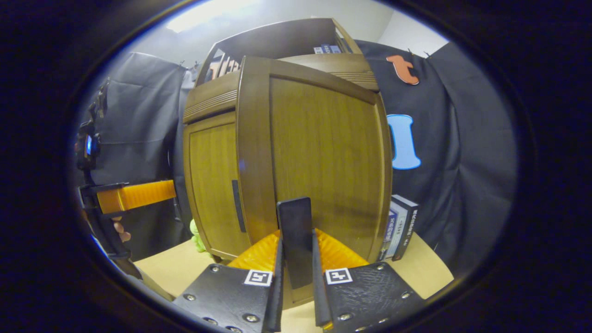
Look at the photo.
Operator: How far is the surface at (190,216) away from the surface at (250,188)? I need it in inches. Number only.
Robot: 30.9
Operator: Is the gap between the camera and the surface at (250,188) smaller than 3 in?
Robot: no
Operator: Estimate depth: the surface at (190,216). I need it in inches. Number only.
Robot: 25.0
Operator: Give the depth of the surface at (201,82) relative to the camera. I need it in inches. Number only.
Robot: 14.2
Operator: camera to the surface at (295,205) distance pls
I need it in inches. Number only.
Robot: 4.8
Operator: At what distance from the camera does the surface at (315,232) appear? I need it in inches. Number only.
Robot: 5.2
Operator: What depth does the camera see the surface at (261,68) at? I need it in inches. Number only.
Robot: 5.1
